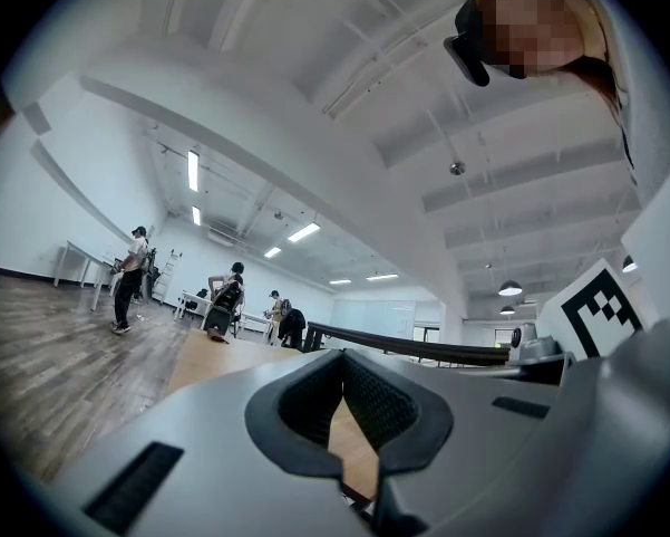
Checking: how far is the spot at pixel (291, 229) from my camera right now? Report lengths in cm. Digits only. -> 521.5
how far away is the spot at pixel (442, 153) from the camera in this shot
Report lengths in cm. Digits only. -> 227.6
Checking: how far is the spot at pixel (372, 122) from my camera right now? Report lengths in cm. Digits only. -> 206.0
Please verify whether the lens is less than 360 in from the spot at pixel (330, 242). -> yes
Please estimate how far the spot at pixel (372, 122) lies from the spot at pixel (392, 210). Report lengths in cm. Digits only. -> 144.4
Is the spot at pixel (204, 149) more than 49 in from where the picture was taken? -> yes
